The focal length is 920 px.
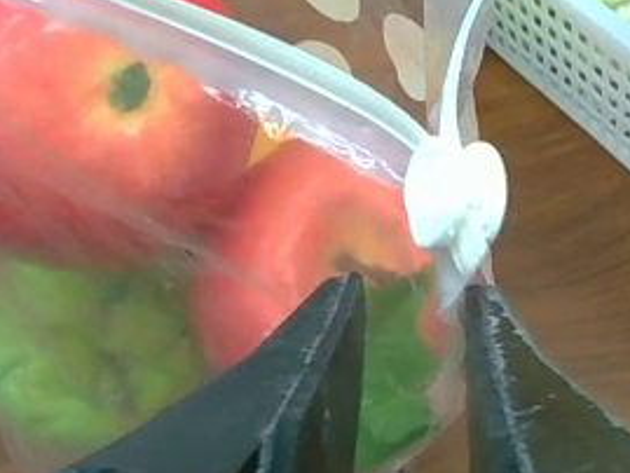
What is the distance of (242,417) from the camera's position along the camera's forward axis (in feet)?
0.316

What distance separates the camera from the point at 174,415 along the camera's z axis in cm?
9.8

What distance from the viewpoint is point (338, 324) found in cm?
13.3

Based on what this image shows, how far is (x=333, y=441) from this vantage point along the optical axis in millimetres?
129

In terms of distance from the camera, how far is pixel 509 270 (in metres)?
0.407

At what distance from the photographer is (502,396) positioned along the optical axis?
10.0cm

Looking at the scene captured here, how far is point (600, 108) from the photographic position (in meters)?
0.426
